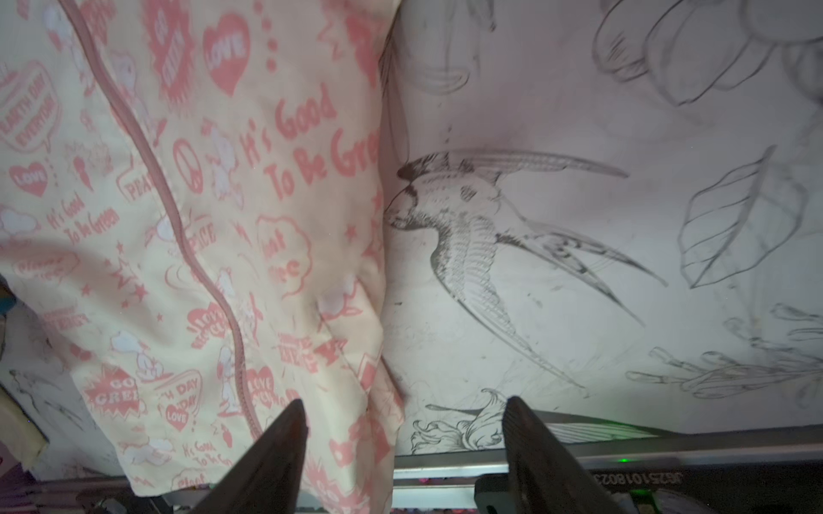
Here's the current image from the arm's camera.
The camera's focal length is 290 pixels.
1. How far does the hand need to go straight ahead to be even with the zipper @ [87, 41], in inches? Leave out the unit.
6.3
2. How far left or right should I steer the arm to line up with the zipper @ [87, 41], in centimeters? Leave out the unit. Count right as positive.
-20.9
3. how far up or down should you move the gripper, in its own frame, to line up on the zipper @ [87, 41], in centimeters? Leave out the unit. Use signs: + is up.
11.9
